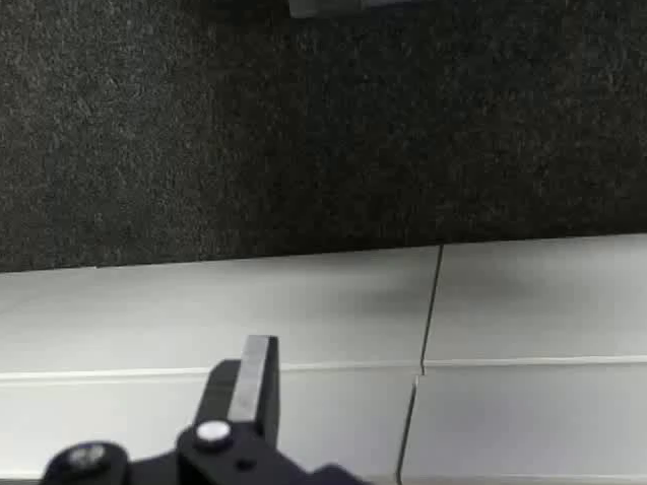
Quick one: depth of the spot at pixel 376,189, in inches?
Approx. 48.4 in
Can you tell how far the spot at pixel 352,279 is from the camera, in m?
Approx. 0.951 m
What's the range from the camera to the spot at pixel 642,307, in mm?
Approx. 691 mm
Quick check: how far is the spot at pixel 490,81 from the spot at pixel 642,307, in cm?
Approx. 56.3 cm
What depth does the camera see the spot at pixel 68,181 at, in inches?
Approx. 53.7 in
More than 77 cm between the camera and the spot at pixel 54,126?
Yes
